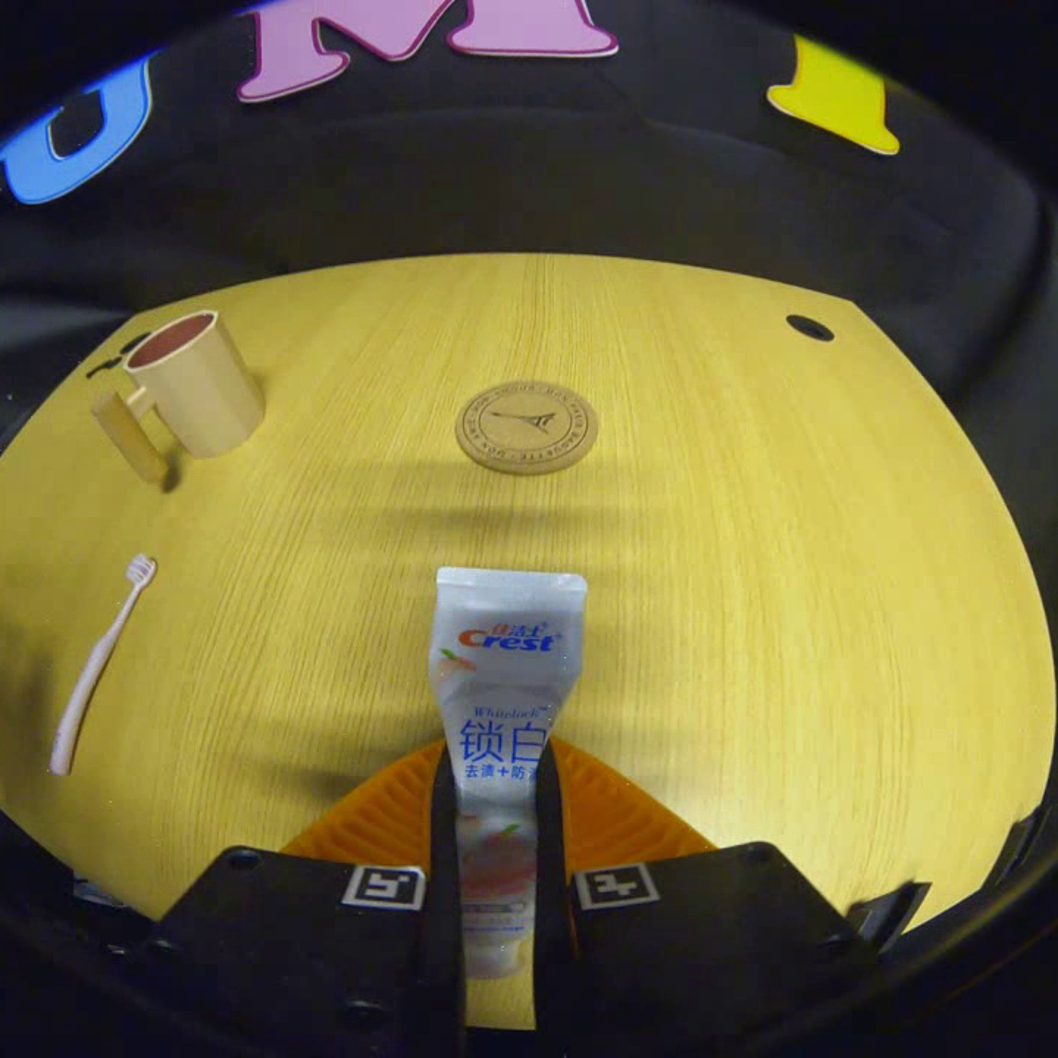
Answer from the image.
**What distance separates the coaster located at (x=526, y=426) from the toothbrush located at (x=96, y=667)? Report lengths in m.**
0.338 m

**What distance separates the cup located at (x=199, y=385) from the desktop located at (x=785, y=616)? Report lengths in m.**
0.397 m

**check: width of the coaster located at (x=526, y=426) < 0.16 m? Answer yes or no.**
yes

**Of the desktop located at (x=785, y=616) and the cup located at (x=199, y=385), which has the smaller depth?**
the desktop

